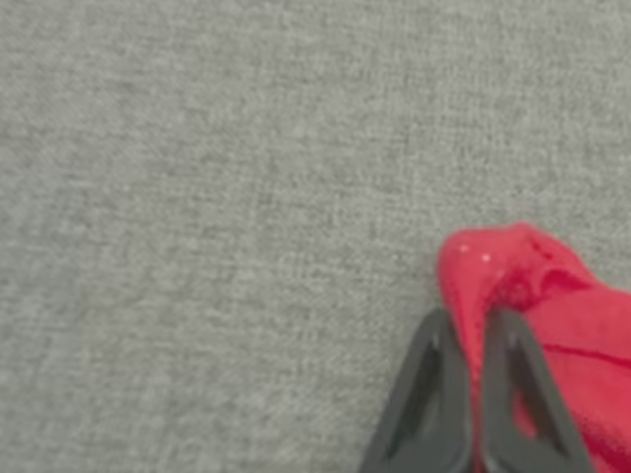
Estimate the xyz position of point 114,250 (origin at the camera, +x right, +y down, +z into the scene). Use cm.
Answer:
(-2.6, 0.2, 11.4)

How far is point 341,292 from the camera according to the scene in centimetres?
10.9

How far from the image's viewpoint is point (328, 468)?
93 mm

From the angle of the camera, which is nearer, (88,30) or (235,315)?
(235,315)

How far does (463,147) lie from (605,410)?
50 mm

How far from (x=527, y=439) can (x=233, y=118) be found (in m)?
0.07

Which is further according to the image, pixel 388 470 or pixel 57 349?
pixel 57 349

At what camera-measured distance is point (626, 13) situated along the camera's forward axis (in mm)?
151

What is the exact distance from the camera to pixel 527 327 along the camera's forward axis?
94 millimetres

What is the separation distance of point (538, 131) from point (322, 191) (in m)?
0.04

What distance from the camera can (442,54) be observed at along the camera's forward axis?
141 millimetres

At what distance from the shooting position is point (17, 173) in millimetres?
123

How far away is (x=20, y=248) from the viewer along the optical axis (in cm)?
11.5

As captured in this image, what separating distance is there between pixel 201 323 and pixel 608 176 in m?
0.07

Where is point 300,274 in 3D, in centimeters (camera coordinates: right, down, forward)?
(-0.2, 0.5, 11.1)

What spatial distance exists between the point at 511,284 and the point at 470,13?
67mm

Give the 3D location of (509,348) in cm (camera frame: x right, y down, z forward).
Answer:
(2.3, 1.3, 9.1)

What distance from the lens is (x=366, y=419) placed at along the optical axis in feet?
0.32

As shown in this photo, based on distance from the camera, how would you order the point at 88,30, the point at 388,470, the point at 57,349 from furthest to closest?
the point at 88,30 > the point at 57,349 > the point at 388,470

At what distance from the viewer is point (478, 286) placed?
10.1 cm

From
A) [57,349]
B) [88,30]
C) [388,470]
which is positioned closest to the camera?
[388,470]
